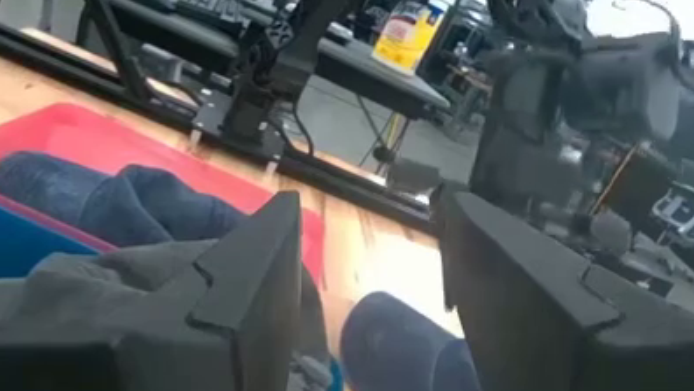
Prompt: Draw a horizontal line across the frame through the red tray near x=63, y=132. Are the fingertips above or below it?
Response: Below.

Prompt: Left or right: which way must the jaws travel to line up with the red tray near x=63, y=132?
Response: Left.

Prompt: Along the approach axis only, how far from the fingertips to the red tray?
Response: 0.351 meters.

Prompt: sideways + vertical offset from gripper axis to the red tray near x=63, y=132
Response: Left by 0.236 meters / down by 0.125 meters.

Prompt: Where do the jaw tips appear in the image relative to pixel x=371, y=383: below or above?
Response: Above.

